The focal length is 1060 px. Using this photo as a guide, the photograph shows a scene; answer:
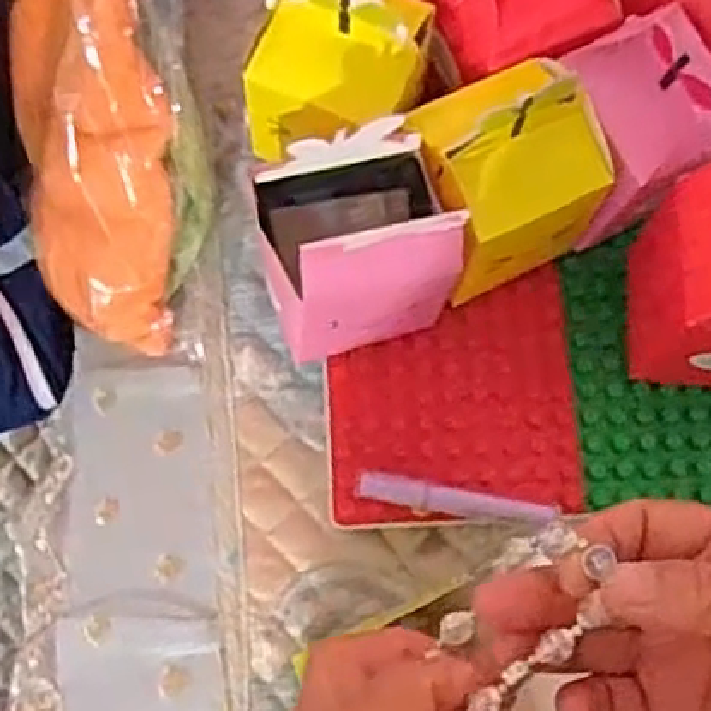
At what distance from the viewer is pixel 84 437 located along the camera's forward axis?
657mm

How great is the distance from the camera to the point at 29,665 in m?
0.632

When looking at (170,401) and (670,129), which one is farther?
(170,401)

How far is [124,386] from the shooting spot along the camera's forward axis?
2.139 feet

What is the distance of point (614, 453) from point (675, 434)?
0.043 m

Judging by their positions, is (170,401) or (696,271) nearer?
(696,271)

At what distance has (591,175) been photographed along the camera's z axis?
56.5cm

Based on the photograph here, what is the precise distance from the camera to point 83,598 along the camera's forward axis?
60.9 centimetres

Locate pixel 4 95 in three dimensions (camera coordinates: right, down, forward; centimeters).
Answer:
(-22.7, -16.8, 70.1)

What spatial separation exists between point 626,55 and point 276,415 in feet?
0.901

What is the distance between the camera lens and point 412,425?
60.8cm

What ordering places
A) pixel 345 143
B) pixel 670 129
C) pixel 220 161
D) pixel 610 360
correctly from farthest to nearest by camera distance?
pixel 220 161, pixel 610 360, pixel 670 129, pixel 345 143

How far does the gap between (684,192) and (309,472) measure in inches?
10.00

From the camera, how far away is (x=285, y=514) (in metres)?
0.599

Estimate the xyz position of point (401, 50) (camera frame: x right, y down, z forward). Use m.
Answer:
(0.024, -0.160, 0.571)

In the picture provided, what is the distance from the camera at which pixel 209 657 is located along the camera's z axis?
22.31 inches

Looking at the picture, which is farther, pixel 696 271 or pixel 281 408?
pixel 281 408

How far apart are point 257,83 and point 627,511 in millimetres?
347

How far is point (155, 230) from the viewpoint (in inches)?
24.39

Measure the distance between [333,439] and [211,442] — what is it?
0.070 metres

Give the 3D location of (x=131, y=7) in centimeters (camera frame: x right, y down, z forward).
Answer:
(-11.8, -18.3, 57.3)

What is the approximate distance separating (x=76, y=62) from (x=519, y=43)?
9.46 inches

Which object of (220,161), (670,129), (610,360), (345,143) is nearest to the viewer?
(345,143)
